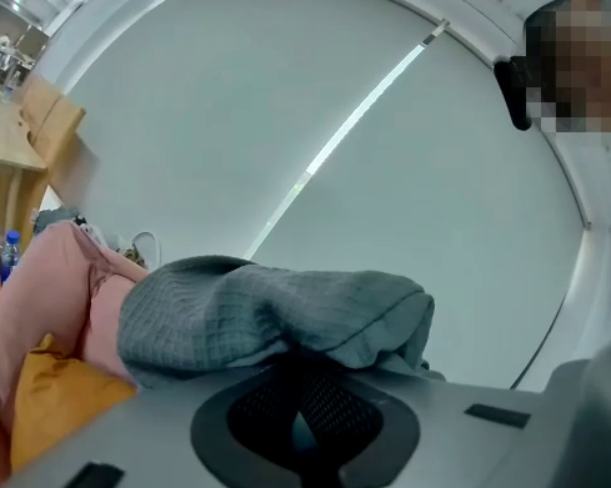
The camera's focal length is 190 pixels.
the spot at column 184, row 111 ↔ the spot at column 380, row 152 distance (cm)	75
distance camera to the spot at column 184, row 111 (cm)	59
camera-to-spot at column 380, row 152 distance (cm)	59
